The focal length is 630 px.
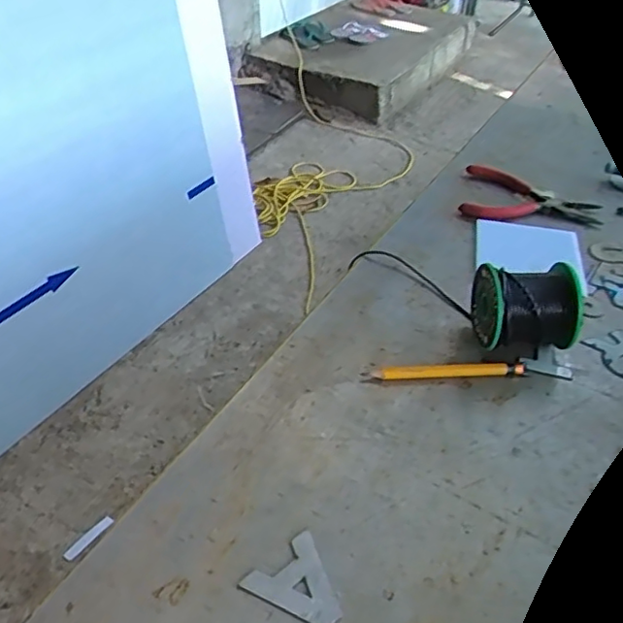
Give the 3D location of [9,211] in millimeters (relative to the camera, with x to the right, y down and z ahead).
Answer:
(-603, -200, 1257)

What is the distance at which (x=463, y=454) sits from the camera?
1.479 ft

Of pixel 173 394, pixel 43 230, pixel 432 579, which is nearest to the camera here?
pixel 432 579

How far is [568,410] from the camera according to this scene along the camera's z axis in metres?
0.488

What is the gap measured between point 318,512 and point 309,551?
0.098 ft

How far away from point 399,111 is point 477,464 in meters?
2.552

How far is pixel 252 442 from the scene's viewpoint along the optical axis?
1.476 feet

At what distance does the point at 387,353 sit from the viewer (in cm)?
52.4

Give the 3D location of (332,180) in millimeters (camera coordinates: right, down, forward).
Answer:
(80, -500, 2415)

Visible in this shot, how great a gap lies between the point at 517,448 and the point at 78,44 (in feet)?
3.640

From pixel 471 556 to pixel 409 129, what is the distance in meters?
2.656

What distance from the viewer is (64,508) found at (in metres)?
1.238

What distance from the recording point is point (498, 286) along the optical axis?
493mm

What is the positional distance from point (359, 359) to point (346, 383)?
0.028 m

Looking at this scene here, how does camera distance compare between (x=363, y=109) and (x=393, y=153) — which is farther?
(x=363, y=109)

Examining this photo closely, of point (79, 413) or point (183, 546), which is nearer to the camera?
point (183, 546)

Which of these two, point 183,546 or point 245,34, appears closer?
point 183,546

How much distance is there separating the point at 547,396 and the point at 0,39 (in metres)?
1.136

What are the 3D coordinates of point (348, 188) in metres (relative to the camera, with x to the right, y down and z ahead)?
(0.138, -0.452, 2.320)

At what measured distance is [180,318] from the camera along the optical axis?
165.6cm

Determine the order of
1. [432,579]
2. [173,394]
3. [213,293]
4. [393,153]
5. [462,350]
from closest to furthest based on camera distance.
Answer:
[432,579] < [462,350] < [173,394] < [213,293] < [393,153]

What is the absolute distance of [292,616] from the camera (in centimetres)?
35.9

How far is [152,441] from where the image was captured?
1355 millimetres
